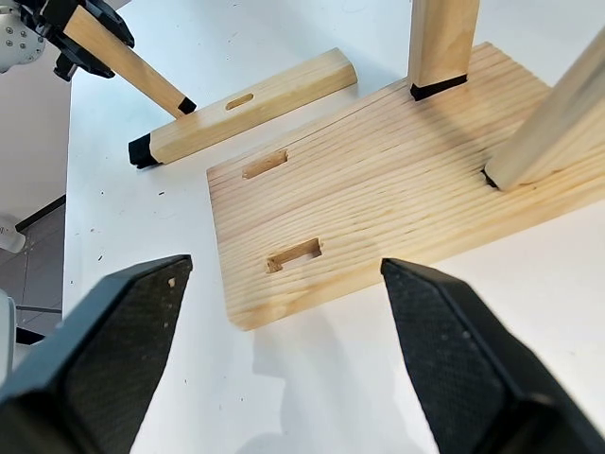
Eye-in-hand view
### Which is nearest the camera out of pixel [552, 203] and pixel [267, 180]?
Looking at pixel [552, 203] and pixel [267, 180], what sits nearer the lens is pixel [552, 203].

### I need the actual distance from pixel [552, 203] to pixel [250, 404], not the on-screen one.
The direct distance between pixel [552, 203] and pixel [250, 404] works out to 19.9 cm.

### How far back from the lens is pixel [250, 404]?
Pixel [250, 404] appears at a camera distance of 16.9 cm.

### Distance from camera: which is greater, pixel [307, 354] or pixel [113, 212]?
Ranking pixel [307, 354] and pixel [113, 212] by depth, the farther comes out as pixel [113, 212].

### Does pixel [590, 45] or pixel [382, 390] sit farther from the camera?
Between pixel [590, 45] and pixel [382, 390], the one lying at greater depth is pixel [382, 390].

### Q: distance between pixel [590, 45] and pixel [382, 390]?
Measured point to point, pixel [590, 45] and pixel [382, 390] are 16.7 cm apart.

